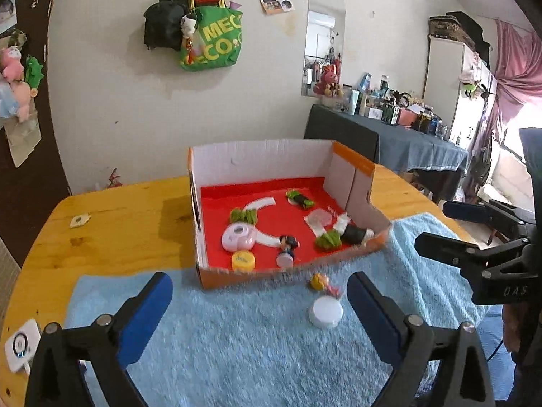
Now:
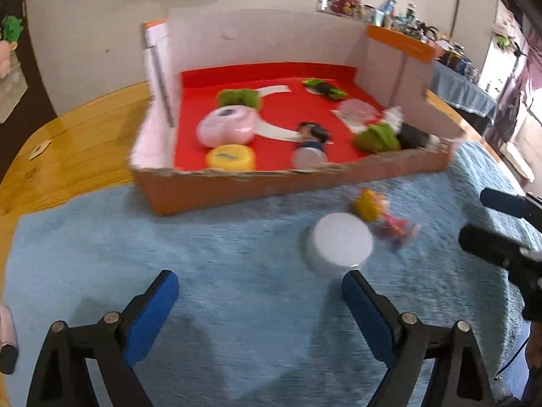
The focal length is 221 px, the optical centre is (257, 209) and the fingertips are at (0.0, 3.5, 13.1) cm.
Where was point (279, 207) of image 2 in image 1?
[270, 285]
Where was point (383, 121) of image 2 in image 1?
[334, 226]
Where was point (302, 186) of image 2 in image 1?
[281, 275]
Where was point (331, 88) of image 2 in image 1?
[304, 200]
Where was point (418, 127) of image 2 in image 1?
[359, 225]
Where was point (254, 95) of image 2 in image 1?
[254, 214]
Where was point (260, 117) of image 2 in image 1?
[257, 229]
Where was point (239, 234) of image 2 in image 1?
[249, 299]
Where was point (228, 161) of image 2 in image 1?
[242, 263]
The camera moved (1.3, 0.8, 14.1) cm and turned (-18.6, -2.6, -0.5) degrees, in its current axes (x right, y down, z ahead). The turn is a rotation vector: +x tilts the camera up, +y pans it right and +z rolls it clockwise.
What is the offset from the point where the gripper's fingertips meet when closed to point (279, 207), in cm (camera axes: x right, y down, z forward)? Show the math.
Match in image 1: (270, 285)
Lens distortion: small
With the camera's turn undone = (270, 285) rotated by (18.6, 2.6, 0.5) degrees = (279, 211)
Shift in y = 211 - 207 = 4 px, too small to triangulate
Depth by eye: about 14.9 cm
Right of the camera = (x - centre x) * depth / focal length = (279 - 257) * 14.9 / 221 = 1.5 cm
Down from the camera = (y - centre y) * depth / focal length = (207 - 209) * 14.9 / 221 = -0.1 cm
Offset = (right, down, depth) - fingertips = (1.5, -0.1, 14.9) - (0.0, 3.5, 13.1) = (1.5, -3.6, 1.8) cm
Between the fingers? no
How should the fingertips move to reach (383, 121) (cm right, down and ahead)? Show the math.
Match in image 1: (334, 226)
Lens distortion: too large to triangulate
Depth by eye: about 17.9 cm
Right of the camera: about 12.3 cm
Down from the camera: about -8.7 cm
Offset = (right, down, depth) - fingertips = (12.3, -8.7, 17.9) - (0.0, 3.5, 13.1) = (12.3, -12.2, 4.8) cm
Between the fingers? no
